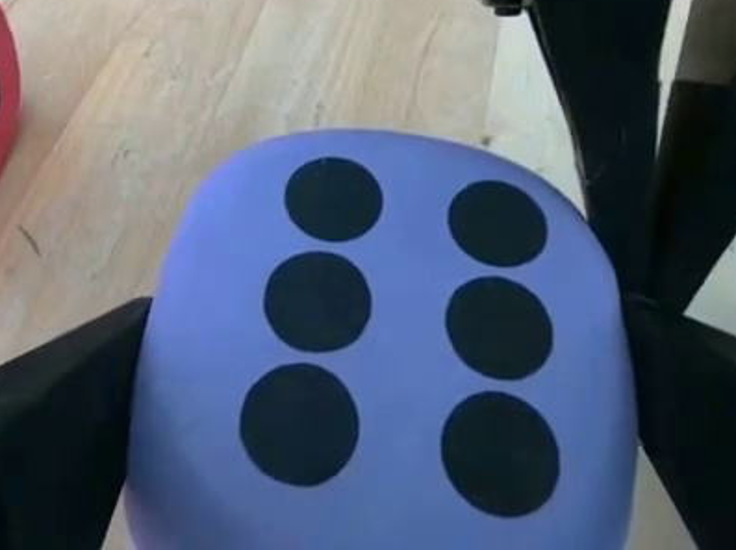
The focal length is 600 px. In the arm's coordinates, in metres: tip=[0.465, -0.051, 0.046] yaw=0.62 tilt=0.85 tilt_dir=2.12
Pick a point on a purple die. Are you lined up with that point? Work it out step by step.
Purple die: pixel (386, 402)
Where the gripper would land, going straight down: (381, 323)
Error right in the picture ≈ -0.003 m
Error up in the picture ≈ -0.018 m
Picture right, in the arm's axes = (cos(yaw), sin(yaw)) = (cos(0.62), sin(0.62)) = (0.814, 0.581)
Picture up, in the arm's axes = (-sin(yaw), cos(yaw)) = (-0.581, 0.814)
Move = error right × picture right + error up × picture up = -0.003 × (0.814, 0.581) + (-0.018) × (-0.581, 0.814) = (0.008, -0.016) m
New position = tip + move = (0.465, -0.051) + (0.008, -0.016) = (0.473, -0.067) m
Length of the move = √(0.008² + (-0.016)²) = 0.018 m
Lined up (within 0.02 m)? 0.018 < 0.02, so yes
